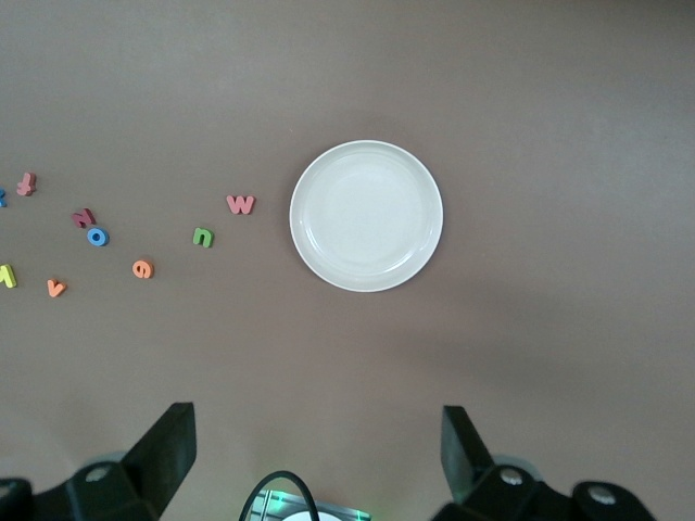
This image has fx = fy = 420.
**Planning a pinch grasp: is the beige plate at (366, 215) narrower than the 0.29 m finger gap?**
Yes

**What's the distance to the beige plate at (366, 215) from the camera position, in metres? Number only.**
0.565

